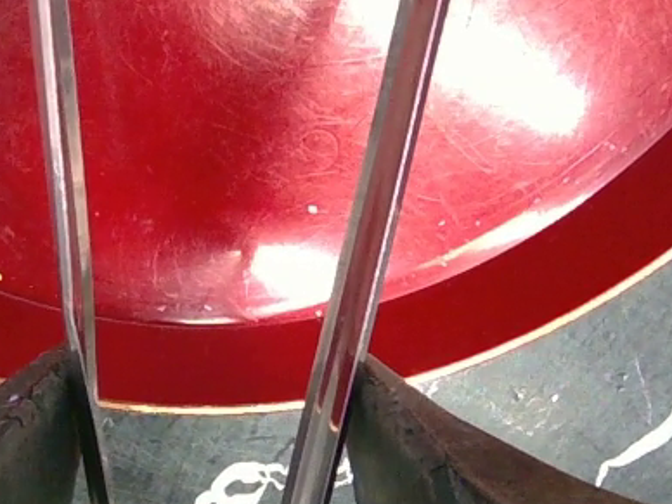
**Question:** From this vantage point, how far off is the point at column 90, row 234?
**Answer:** 17.4 centimetres

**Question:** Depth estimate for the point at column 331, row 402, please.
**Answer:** 13.9 centimetres

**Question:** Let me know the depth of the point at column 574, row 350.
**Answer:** 21.6 centimetres

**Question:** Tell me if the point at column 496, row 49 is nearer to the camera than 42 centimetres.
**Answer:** yes

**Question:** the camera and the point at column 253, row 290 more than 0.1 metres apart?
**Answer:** yes

